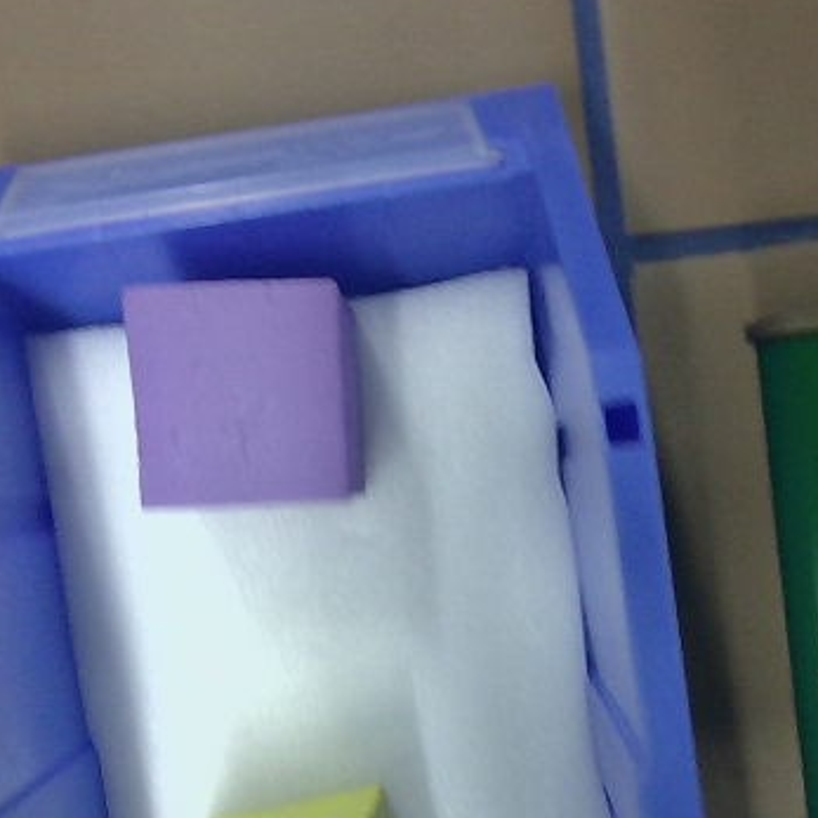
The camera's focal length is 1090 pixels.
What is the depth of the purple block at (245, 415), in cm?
30.7
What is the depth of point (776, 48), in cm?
38.0
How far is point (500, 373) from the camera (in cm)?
36.0
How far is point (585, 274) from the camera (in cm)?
28.3
